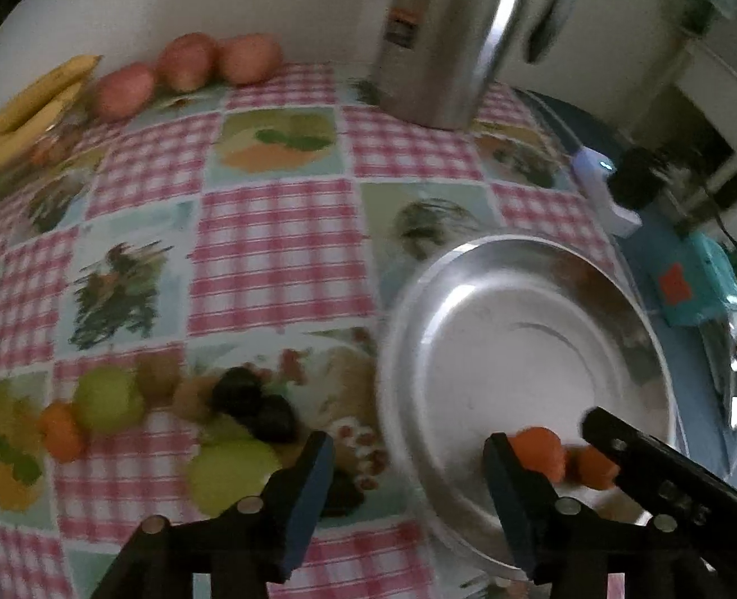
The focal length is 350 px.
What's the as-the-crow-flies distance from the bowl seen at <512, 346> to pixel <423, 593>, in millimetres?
It's about 169 millimetres.
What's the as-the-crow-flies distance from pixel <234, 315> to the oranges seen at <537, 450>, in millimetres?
It's about 195 millimetres.
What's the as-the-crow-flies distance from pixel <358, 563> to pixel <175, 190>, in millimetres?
It's about 293 millimetres.
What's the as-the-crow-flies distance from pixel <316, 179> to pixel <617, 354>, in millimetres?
It's about 278 millimetres.
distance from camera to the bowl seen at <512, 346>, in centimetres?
About 21.9 centimetres from the camera.
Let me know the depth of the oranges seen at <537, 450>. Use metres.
It's about 0.159 metres away.
